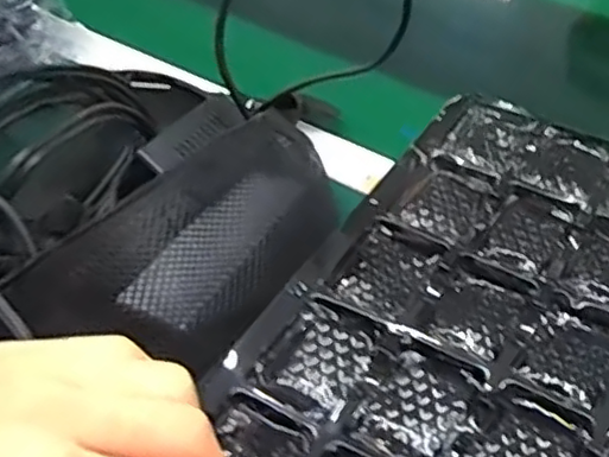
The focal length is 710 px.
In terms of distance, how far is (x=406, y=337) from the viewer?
326 millimetres

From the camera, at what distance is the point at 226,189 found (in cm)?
48.2

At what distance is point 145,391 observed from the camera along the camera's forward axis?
25.8cm

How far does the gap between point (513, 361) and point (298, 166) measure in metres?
0.231

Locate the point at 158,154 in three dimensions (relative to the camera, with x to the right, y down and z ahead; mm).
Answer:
(-82, -46, 481)

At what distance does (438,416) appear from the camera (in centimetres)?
30.2

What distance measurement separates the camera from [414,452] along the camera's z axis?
29.5cm

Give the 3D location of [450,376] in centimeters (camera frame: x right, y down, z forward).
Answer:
(6.5, 6.6, 31.2)

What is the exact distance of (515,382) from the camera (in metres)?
0.303

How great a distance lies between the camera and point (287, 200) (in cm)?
47.6

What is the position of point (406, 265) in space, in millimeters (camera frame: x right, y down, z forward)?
(53, 19, 361)

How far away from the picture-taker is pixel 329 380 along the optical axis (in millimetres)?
324

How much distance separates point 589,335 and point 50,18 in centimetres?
53.5

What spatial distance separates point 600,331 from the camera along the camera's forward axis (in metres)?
0.318

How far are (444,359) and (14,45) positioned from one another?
1.586 feet
